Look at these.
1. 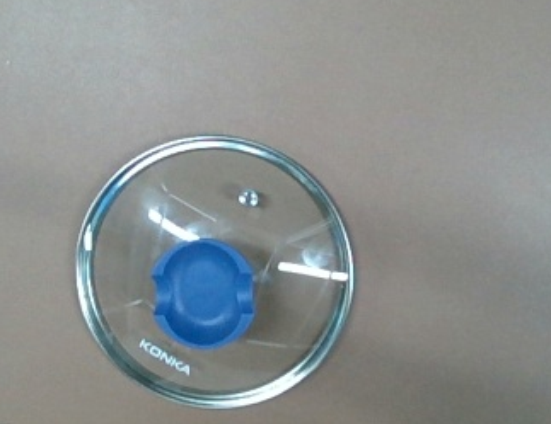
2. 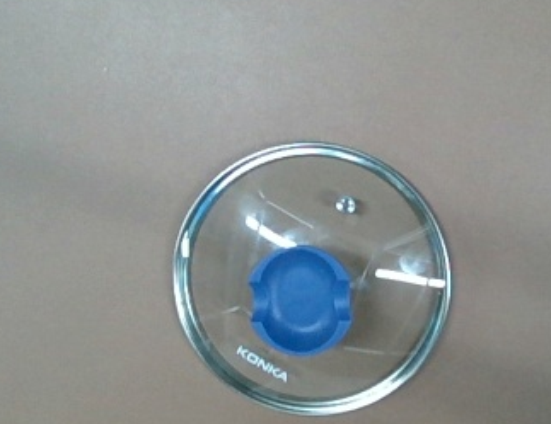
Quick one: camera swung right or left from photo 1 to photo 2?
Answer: left
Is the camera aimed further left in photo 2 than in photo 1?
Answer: yes
